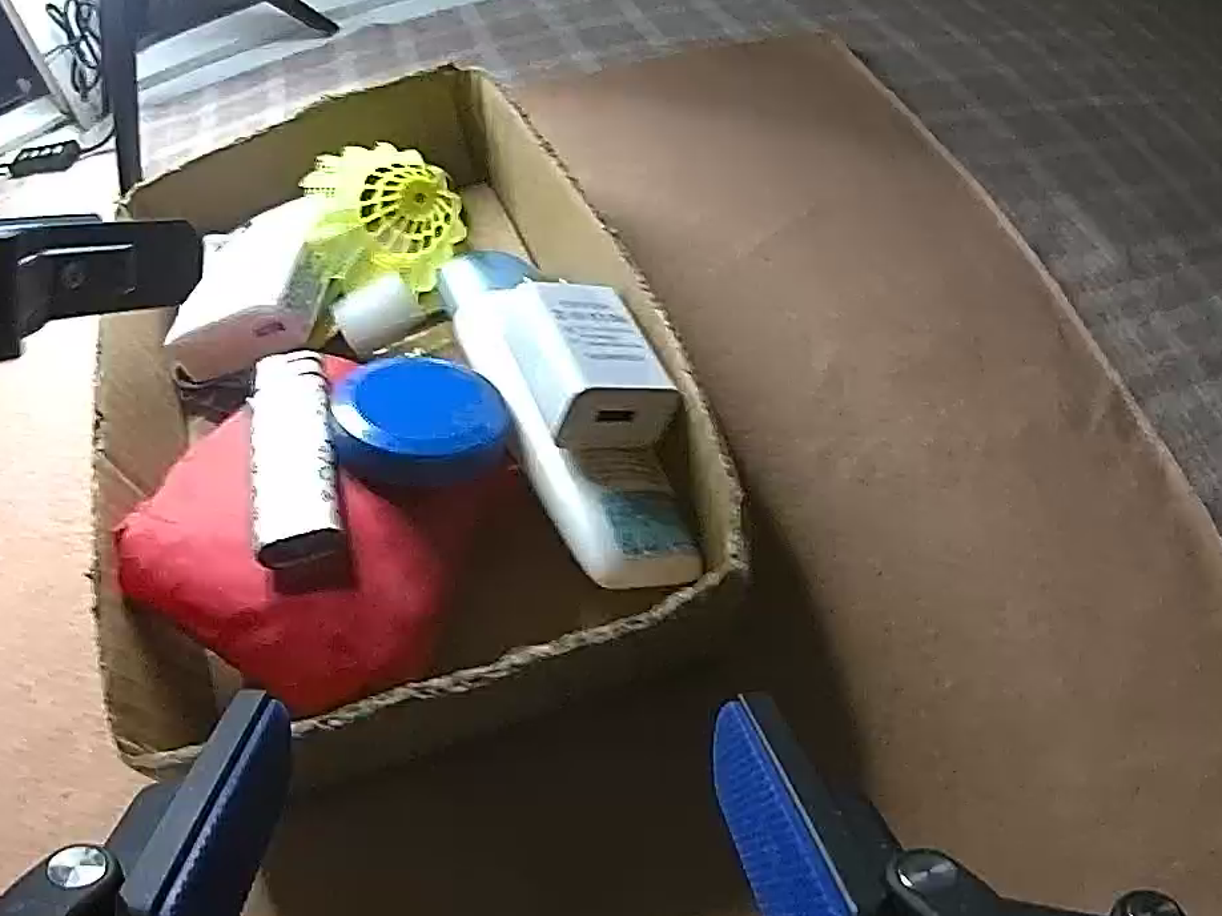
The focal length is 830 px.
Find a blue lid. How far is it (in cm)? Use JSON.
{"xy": [423, 417], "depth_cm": 22.2}
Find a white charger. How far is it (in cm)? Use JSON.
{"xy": [610, 370], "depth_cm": 21.4}
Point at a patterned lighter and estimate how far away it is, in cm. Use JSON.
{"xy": [297, 463], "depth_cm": 21.4}
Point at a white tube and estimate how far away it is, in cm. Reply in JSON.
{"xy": [603, 503], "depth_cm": 21.6}
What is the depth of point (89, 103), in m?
0.490
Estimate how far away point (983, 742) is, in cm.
20.2
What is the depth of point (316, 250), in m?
0.295
